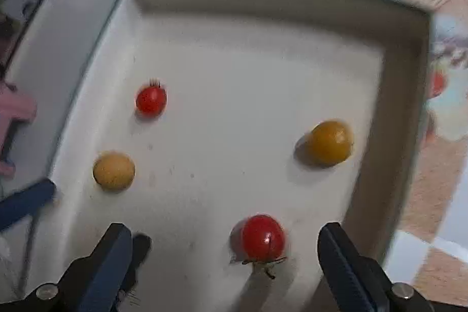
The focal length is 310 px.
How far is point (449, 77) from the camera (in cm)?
14.1
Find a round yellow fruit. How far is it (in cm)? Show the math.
Pixel: (331, 139)
Opposite edges: (308, 143), (353, 143)
Span in pixels = 353 - 308 = 45 px
Physical span ≈ 2.2 cm
Depth = focal length × physical span / span in pixels = 310 × 2.2 / 45 = 15.2 cm
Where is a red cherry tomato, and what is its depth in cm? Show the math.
Pixel: (151, 100)
Opposite edges: (139, 113), (164, 88)
Span in pixels = √((164 - 139)² + (113 - 88)²) = 35 px
Physical span ≈ 2.2 cm
Depth = focal length × physical span / span in pixels = 310 × 2.2 / 35 = 19.5 cm
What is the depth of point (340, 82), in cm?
16.3
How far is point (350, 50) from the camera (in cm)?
16.4
